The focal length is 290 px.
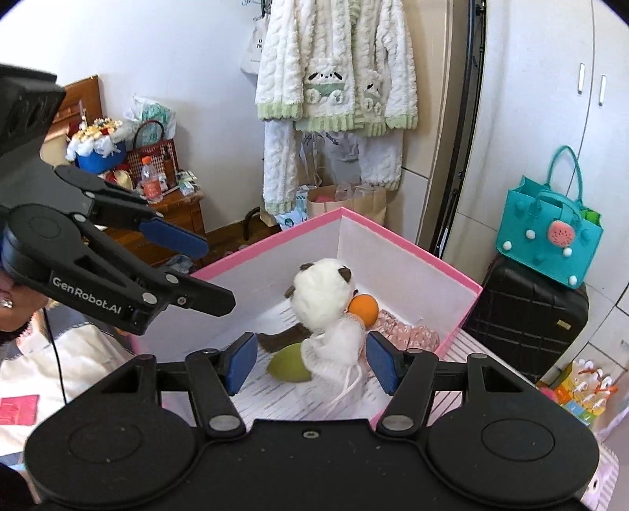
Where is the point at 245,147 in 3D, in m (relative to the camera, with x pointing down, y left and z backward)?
(-0.636, 0.329, -1.363)

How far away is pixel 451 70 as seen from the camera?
78.0 cm

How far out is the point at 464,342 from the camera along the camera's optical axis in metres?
0.34

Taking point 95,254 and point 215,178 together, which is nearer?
point 95,254

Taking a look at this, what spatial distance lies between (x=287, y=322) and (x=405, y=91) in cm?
88.3

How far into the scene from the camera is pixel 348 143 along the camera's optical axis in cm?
122.5

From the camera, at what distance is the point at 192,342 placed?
0.30 m

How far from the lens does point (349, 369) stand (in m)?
0.26

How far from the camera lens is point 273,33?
60.2cm

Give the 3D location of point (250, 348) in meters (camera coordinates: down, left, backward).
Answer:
(0.033, 0.027, -0.125)

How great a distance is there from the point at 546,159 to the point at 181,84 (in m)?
1.40

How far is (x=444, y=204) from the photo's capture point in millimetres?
746

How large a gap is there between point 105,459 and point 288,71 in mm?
851

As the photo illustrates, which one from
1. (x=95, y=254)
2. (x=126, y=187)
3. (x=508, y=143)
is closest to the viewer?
(x=95, y=254)

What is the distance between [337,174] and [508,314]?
1063mm

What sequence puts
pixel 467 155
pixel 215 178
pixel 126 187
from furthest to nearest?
pixel 215 178 > pixel 126 187 > pixel 467 155

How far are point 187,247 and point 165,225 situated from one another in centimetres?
2.6

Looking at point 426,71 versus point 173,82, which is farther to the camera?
point 173,82

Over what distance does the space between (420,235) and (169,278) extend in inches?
48.94

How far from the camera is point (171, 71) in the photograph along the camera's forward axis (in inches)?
36.67

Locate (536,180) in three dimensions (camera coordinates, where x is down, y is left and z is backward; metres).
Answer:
(-0.281, -0.684, -0.661)

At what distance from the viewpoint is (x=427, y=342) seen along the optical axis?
27.7 centimetres

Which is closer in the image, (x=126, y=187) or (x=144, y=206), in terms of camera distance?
(x=144, y=206)
